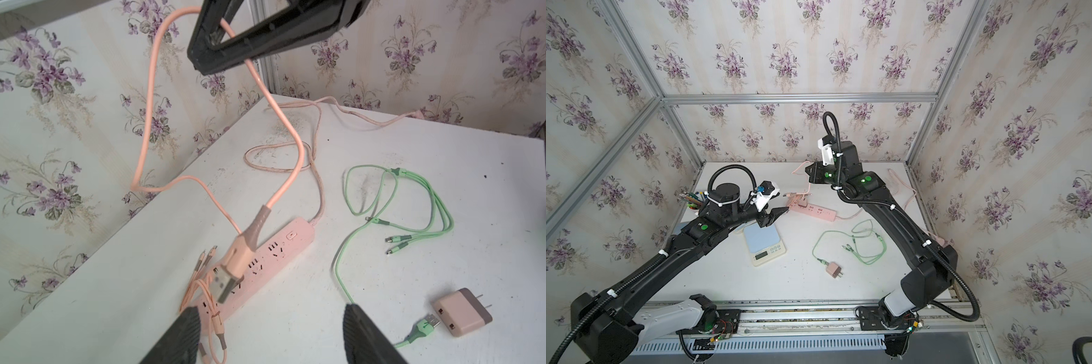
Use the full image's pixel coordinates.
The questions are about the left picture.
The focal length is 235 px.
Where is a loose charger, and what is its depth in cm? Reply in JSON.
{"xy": [460, 316], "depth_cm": 29.4}
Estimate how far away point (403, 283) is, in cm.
35.4
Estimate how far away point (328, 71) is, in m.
0.73
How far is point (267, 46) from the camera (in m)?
0.12
